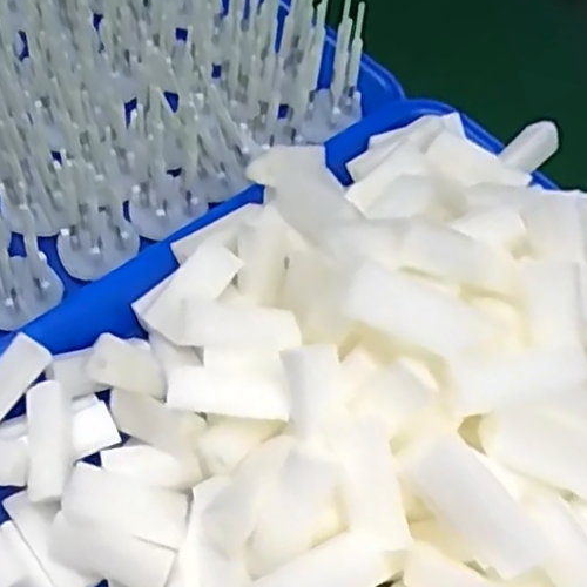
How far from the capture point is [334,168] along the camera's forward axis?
402 mm

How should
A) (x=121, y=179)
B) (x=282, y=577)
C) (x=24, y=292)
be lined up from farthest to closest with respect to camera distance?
(x=121, y=179)
(x=24, y=292)
(x=282, y=577)

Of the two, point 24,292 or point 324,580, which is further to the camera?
point 24,292

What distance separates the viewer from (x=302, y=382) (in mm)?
279

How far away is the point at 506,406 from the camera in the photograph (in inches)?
11.25

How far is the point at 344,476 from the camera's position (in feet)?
0.900

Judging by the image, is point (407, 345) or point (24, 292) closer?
point (407, 345)

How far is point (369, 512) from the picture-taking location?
27.2cm

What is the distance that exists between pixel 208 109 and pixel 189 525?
234mm

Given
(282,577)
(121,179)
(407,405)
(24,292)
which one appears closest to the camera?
(282,577)

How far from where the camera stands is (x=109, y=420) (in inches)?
12.48

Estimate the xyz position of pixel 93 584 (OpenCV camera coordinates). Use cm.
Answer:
(-7.4, 10.8, 28.3)

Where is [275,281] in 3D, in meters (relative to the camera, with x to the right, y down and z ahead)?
(-0.008, -0.004, 0.332)

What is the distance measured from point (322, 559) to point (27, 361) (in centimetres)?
13.9

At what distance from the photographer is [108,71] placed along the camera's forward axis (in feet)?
1.451

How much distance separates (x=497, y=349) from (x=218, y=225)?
0.135 metres

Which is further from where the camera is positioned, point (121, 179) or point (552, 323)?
point (121, 179)

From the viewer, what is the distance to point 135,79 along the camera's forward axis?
1.482ft

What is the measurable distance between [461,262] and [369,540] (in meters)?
0.105

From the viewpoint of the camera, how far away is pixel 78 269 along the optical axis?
0.375 meters

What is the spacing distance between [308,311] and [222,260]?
0.158 feet

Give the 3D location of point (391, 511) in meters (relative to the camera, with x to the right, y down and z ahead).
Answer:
(0.032, 0.073, 0.272)

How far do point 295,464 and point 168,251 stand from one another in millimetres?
132
